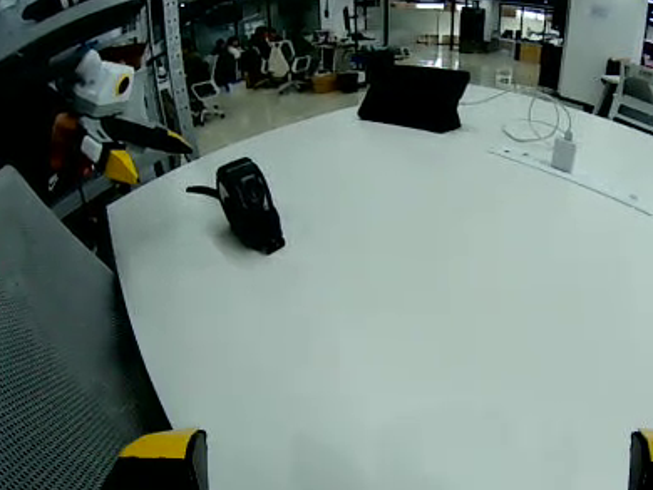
Input: Taking depth into account, what's the distance between the spot at pixel (474, 5) and the spot at pixel (173, 146)? Measure in meters.
Output: about 6.57 m
Input: From where this photo was taken, how far away is the spot at pixel (173, 146)? Measure in meters.
Output: about 0.44 m
Input: Is the camera closer to the spot at pixel (471, 397) than to the spot at pixel (474, 5)? Write 1 for yes and 0 for no.
Output: 1
Input: At what distance from the camera does the spot at pixel (267, 76) appear? Measure in meters.
Output: about 4.93 m
Input: depth from camera for the spot at pixel (555, 22)
Measure in meters.
Output: about 3.82 m
Input: How far is the spot at pixel (216, 122) from where the picture was taken? Measure in meters.
Output: about 4.09 m
